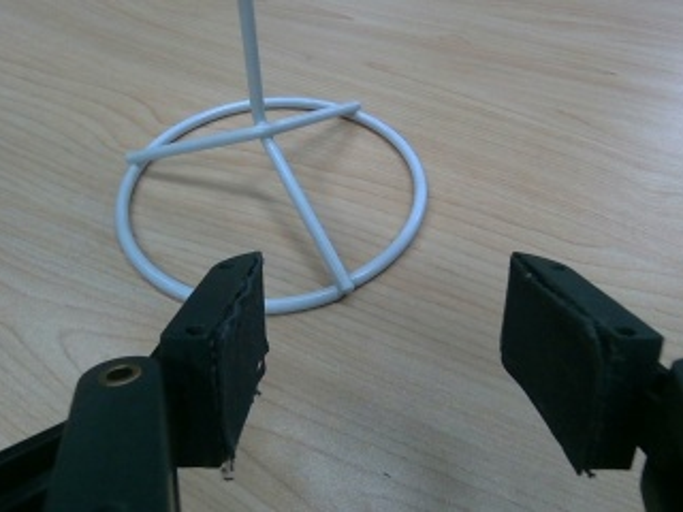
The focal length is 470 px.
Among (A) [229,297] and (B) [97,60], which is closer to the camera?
(A) [229,297]

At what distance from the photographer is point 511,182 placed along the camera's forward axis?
0.21 metres

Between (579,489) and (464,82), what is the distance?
217 mm

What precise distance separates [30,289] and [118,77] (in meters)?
0.15

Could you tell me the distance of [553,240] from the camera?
189mm

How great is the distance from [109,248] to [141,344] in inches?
1.98

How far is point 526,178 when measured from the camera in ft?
0.70

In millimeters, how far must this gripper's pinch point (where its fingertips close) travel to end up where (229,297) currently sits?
43

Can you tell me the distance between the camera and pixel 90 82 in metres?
0.27

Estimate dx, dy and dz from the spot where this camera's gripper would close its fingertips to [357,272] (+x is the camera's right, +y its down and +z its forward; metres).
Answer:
(-0.004, 0.000, 0.061)

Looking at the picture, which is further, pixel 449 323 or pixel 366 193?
pixel 366 193

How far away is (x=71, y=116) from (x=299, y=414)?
207 mm

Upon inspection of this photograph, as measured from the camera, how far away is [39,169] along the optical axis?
21.8 cm

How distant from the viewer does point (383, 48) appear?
294 mm

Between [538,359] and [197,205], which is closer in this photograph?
[538,359]

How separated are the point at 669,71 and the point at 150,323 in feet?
1.05

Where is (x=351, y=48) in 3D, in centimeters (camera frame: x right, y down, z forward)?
(0.6, -13.2, 29.4)

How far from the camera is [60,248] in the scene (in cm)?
18.7

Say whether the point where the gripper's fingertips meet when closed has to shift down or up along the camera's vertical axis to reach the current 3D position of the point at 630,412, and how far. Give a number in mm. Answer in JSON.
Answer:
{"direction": "down", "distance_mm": 18}

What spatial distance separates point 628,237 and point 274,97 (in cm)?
18.3

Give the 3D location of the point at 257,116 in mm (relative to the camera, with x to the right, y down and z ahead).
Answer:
(-34, -57, 190)

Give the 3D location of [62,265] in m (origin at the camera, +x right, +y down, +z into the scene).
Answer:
(-0.109, 0.004, 0.181)

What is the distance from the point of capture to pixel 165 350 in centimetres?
6.8

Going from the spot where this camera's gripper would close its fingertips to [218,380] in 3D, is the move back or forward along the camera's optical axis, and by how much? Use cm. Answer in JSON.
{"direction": "back", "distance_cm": 4.3}

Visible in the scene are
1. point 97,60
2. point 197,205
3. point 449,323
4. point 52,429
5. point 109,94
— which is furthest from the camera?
point 97,60

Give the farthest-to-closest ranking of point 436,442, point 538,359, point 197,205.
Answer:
point 197,205 > point 436,442 > point 538,359

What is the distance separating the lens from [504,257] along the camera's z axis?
184mm
